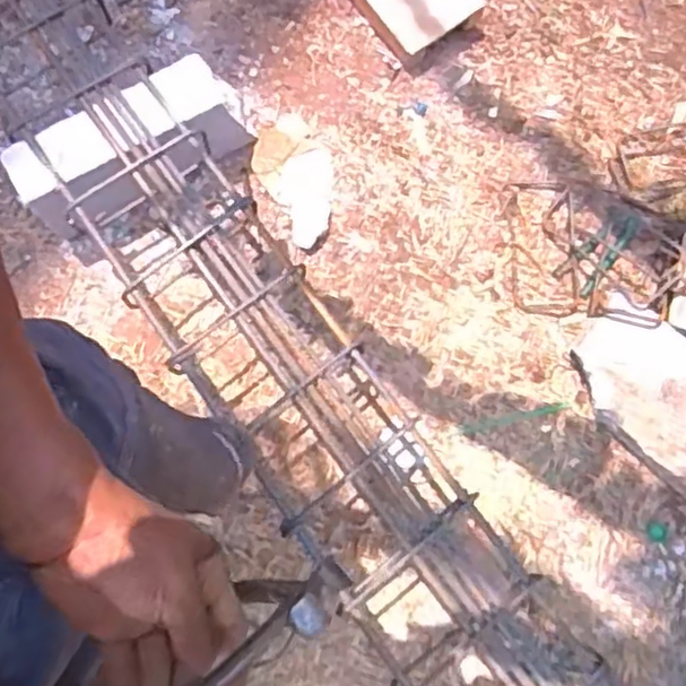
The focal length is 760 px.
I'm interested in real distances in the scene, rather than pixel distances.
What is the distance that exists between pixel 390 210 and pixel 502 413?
396 mm

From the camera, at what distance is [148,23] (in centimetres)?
135.2

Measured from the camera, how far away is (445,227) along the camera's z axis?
4.364ft

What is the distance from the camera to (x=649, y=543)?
1219 mm

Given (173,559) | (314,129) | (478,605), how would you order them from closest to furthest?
(173,559), (478,605), (314,129)

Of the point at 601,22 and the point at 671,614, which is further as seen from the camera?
the point at 601,22

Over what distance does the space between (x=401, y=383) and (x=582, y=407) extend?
298mm

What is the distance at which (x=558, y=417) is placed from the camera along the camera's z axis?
1260 millimetres

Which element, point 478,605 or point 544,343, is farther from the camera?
point 544,343

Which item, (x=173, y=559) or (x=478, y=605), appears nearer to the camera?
(x=173, y=559)

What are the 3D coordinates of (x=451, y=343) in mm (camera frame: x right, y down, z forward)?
(186, -5, 1296)

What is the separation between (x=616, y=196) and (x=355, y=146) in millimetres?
478

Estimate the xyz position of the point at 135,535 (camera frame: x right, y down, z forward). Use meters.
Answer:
(-0.100, 0.090, 0.390)

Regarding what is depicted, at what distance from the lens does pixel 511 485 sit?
1243 millimetres

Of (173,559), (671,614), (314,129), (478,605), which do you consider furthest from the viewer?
(314,129)

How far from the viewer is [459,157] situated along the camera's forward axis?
4.430 feet

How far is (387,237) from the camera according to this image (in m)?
1.32

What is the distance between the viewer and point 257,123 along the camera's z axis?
1.33 metres

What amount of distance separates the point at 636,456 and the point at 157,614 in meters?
1.01

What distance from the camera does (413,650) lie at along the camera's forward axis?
1.21m

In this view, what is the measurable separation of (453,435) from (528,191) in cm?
45.5

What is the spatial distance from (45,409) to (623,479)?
1059 millimetres

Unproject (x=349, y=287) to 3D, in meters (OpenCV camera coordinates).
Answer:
(0.013, -0.099, 1.303)
